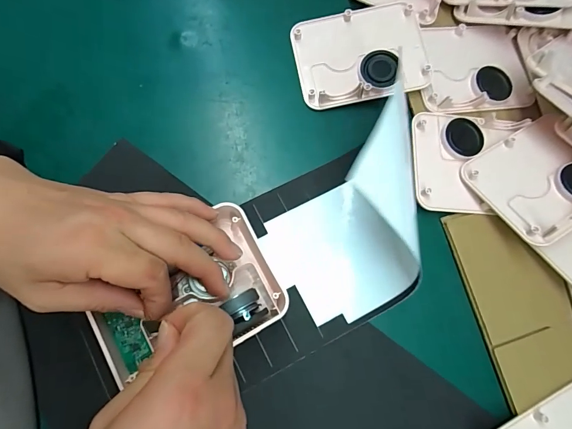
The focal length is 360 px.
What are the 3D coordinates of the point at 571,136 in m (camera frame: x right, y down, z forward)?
(0.256, -0.070, 0.321)

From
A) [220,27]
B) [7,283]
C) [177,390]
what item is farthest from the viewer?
[220,27]

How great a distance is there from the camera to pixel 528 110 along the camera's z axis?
0.36 m

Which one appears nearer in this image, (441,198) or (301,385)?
(301,385)

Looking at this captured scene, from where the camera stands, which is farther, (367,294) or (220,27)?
(220,27)

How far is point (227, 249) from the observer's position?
0.841 ft

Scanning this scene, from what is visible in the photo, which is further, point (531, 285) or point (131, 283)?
point (531, 285)

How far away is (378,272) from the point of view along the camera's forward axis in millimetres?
315

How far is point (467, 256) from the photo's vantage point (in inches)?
12.80

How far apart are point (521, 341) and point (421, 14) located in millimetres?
330

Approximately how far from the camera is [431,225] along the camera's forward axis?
32.8 centimetres

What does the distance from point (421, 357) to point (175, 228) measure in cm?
22.7

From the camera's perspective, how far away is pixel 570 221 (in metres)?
0.30

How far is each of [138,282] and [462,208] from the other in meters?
0.28

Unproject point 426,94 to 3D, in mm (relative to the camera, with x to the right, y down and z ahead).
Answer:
(136, -117, 347)

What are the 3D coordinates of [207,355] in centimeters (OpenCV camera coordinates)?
(-3.9, 7.0, 17.6)

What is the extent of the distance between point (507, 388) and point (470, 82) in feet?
0.94

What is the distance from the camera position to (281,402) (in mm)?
287

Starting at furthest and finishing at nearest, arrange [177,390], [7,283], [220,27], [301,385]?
[220,27], [301,385], [7,283], [177,390]

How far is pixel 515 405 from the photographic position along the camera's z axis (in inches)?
11.55

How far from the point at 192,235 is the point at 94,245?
6.3cm

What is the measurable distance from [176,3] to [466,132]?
0.32 meters

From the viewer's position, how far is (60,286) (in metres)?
0.21
